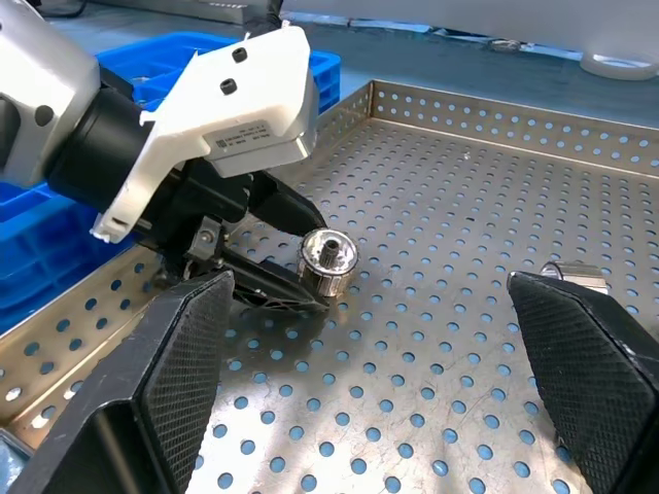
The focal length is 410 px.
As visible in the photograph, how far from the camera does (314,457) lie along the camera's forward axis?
17.0 cm

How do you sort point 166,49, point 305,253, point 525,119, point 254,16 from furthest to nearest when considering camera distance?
point 254,16 > point 166,49 > point 525,119 > point 305,253

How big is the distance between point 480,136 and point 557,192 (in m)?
0.103

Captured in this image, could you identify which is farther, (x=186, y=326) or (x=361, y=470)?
(x=361, y=470)

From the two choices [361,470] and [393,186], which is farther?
[393,186]

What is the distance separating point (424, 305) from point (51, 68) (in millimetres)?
203

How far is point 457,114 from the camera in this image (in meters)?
0.398

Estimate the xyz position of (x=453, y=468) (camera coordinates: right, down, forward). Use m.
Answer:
(0.054, 0.090, 0.167)

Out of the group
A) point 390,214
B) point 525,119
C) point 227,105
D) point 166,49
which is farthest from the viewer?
point 166,49

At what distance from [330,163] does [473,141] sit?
15.2 centimetres

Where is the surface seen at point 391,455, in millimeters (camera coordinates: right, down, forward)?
(29, 86, 172)

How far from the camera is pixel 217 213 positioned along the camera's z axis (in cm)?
18.2

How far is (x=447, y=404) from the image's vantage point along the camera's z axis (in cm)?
18.9

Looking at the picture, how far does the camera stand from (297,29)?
13.9 cm

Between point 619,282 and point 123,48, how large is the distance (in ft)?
1.642

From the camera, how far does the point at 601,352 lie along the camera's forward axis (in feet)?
0.224

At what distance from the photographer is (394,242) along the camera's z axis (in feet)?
0.916

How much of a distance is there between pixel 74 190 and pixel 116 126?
3.1 centimetres

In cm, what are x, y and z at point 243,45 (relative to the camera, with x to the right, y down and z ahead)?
(-2.9, -7.4, 14.6)

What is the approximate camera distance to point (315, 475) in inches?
6.47

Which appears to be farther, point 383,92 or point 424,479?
point 383,92

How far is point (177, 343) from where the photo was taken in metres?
0.069

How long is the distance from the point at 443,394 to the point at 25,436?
0.187 m
